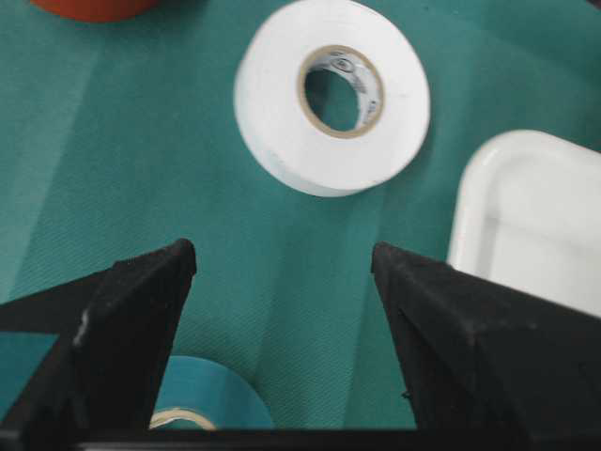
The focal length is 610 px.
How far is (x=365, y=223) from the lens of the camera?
254 millimetres

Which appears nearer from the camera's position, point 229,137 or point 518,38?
point 229,137

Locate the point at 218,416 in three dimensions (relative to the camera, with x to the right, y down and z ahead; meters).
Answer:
(-0.027, 0.063, 0.209)

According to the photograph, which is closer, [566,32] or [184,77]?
[184,77]

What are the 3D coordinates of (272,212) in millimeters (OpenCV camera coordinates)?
(-10, -8, 242)

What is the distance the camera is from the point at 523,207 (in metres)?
0.264

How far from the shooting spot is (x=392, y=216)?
258 millimetres

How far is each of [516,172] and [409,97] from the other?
52 millimetres

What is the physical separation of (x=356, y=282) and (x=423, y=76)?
0.088 m

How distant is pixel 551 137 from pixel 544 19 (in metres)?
0.094

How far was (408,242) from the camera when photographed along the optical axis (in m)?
0.258

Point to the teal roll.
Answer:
[202, 403]

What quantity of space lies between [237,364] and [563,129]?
0.189 meters

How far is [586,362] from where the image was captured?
81mm

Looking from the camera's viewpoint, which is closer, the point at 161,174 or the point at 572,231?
the point at 161,174

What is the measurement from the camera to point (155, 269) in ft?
0.402

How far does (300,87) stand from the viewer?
23.2cm

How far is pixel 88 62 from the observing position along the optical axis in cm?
22.8
